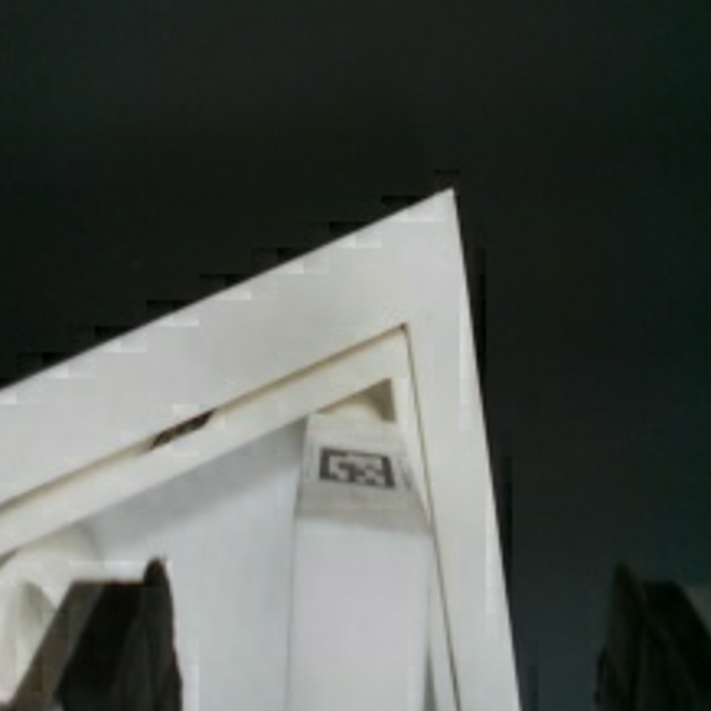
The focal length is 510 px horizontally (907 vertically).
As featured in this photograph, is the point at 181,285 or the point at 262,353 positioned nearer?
the point at 262,353

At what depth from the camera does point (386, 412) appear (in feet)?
0.594

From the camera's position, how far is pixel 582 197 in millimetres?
199

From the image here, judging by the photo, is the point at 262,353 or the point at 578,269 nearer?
the point at 262,353

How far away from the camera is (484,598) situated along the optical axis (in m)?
0.179

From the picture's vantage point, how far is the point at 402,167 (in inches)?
7.73

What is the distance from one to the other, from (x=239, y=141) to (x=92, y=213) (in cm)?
5.7

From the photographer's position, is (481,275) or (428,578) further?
(481,275)

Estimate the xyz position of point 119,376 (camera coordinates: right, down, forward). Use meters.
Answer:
(-0.078, 0.004, 0.171)

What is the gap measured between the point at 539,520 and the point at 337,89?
0.410ft

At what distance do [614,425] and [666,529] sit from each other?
33 mm

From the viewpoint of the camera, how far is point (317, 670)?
0.371 ft

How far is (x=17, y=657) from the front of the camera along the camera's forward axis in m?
0.185

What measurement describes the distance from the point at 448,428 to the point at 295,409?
2.05 inches

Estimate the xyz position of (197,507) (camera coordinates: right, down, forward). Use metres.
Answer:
(-0.061, 0.033, 0.201)

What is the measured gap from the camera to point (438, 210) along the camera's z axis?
0.562 ft

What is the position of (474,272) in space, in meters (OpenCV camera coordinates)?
(0.046, -0.018, 0.200)

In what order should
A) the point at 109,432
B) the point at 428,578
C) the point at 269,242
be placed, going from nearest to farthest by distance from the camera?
the point at 428,578 → the point at 109,432 → the point at 269,242

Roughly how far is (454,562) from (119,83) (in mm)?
156

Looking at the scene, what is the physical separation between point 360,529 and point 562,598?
0.133 m

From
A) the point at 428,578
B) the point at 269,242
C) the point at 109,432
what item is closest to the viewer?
the point at 428,578

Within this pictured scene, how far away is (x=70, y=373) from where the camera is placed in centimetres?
17.1

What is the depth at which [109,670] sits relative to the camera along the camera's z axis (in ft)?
0.227
